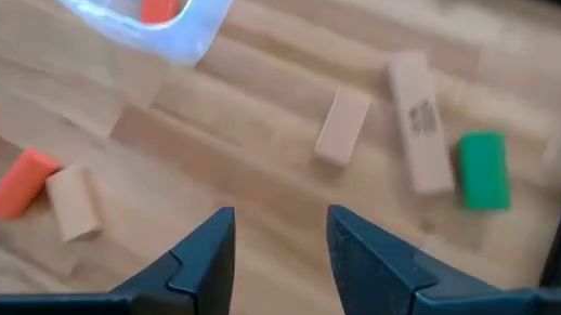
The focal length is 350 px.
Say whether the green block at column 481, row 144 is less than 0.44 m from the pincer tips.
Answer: Yep.
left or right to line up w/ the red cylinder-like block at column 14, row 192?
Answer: Left.
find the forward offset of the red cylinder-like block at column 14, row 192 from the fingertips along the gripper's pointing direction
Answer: 0.183 m.
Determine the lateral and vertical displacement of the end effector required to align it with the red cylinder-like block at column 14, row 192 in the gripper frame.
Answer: 0.220 m to the left / 0.079 m down.
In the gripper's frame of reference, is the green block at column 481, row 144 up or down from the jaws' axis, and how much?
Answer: 0.030 m down.
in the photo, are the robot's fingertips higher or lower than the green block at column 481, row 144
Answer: Lower.
